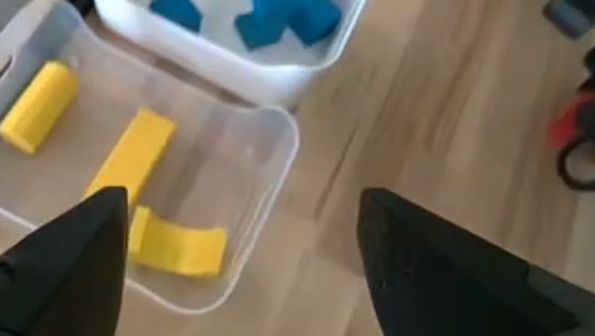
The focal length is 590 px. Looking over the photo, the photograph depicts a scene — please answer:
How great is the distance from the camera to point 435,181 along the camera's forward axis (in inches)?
18.47

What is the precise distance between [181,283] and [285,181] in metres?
0.106

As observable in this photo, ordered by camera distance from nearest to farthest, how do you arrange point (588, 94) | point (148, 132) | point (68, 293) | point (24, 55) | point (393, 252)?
point (68, 293), point (393, 252), point (24, 55), point (148, 132), point (588, 94)

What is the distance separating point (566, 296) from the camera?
75 mm

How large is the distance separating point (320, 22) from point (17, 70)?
0.227 meters

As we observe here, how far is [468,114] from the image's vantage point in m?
0.500

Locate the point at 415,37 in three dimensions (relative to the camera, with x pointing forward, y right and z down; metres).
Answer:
(0.516, 0.098, -0.111)

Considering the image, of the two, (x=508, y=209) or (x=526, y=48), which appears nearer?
(x=508, y=209)

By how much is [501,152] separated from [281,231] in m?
0.191

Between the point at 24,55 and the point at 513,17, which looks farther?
the point at 513,17

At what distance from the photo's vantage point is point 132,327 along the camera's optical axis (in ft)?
1.229

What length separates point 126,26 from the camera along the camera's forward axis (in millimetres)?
426

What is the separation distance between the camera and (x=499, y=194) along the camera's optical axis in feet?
1.572

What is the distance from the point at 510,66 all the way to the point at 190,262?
0.322m

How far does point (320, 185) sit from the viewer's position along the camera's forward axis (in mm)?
444

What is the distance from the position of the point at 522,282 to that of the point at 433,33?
18.57 inches

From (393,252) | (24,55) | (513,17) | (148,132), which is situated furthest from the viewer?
(513,17)

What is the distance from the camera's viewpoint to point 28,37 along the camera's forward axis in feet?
1.168

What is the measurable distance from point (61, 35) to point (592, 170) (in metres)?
0.420

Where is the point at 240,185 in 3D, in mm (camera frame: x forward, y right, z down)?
(428, -42, 12)

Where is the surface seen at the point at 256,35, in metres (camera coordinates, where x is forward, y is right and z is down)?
(0.455, -0.032, -0.103)

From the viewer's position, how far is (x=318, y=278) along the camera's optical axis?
0.418m

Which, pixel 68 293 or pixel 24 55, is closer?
pixel 68 293
